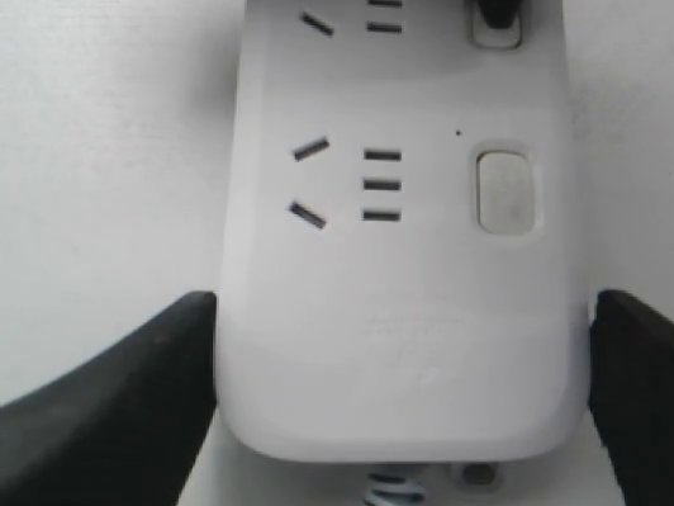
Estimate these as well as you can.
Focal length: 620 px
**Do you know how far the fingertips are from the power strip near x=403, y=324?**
1.2 cm

